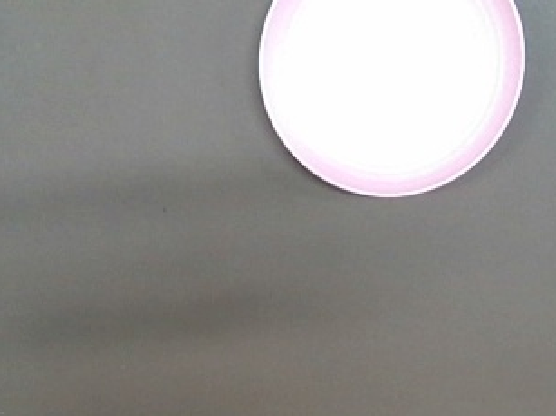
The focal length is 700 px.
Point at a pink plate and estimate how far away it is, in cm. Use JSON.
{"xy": [393, 42], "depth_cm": 53.1}
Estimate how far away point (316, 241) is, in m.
0.58
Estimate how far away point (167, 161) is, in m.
0.57
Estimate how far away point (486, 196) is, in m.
0.56
